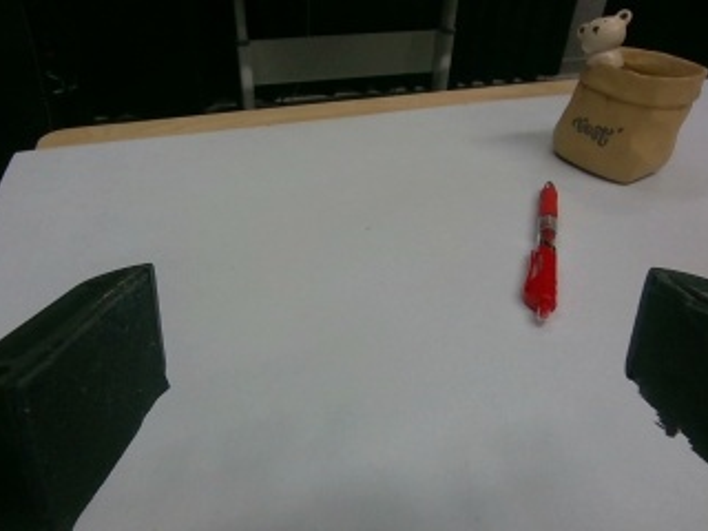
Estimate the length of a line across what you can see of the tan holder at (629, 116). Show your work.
Actual size ≈ 10.1 cm
Edge pixels: (586, 171), (645, 49)
Apparent size = √((645 − 586)² + (171 − 49)²) = 136 px
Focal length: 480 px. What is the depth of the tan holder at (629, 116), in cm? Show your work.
Depth = focal length × actual size ÷ apparent size = 480 × 10.1 ÷ 136 = 35.6 cm
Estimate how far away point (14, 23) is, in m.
1.159
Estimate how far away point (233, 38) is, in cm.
163.4
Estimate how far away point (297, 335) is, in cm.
22.8
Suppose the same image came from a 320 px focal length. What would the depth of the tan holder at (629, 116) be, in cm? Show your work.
Depth = focal length × actual size ÷ apparent size = 320 × 10.1 ÷ 136 = 23.8 cm
